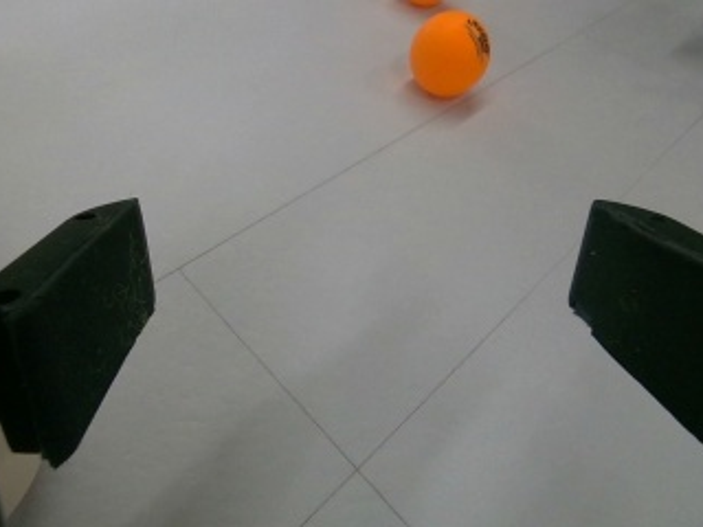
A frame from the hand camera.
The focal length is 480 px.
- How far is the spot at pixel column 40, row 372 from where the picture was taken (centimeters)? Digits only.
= 6.2
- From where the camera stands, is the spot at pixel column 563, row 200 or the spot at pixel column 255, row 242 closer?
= spot at pixel column 255, row 242
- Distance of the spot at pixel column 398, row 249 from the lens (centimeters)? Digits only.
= 18.9
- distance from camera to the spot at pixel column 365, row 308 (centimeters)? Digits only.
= 17.0
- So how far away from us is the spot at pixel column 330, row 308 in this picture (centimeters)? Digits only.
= 16.9
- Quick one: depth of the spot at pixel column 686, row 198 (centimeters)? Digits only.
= 23.1
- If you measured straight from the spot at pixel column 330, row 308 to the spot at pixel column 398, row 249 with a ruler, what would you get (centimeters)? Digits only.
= 3.9
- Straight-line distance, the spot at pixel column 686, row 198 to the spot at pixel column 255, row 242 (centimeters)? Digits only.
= 20.2
